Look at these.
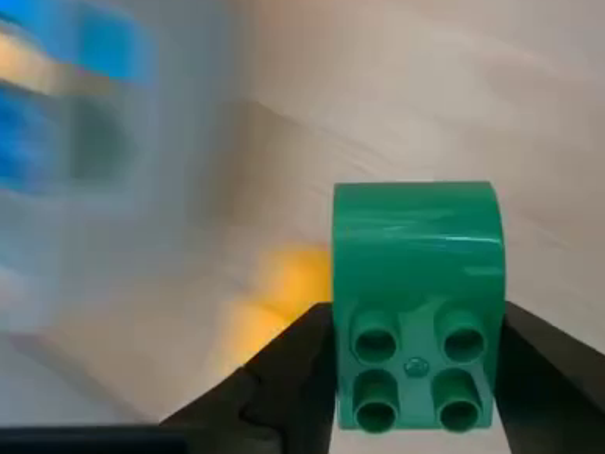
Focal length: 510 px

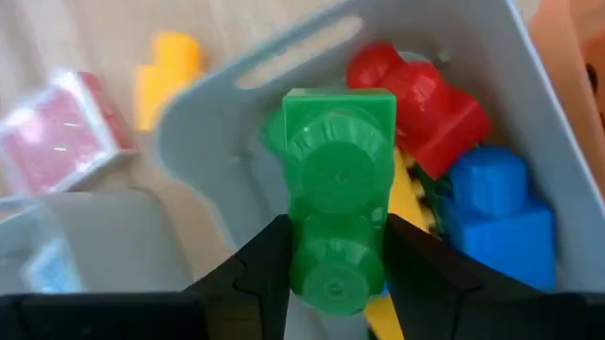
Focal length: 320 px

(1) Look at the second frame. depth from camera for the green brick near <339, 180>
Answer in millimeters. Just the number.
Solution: 83
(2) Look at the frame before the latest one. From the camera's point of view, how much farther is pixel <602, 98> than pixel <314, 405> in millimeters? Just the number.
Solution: 62
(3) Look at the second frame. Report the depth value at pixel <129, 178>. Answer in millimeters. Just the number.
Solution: 227
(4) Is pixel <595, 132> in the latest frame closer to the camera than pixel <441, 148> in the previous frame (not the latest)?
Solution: Yep.
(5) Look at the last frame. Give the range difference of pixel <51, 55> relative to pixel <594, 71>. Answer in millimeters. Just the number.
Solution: 104
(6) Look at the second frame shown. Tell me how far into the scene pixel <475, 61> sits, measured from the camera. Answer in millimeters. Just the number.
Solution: 123
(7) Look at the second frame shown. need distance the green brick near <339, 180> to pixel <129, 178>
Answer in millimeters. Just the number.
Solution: 196
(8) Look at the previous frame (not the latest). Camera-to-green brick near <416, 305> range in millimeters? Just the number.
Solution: 89
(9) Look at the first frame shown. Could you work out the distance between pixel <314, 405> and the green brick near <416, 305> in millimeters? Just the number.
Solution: 27
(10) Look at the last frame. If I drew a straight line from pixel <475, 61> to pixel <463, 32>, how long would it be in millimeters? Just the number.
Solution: 12
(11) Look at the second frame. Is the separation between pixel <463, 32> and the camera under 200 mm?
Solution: Yep.
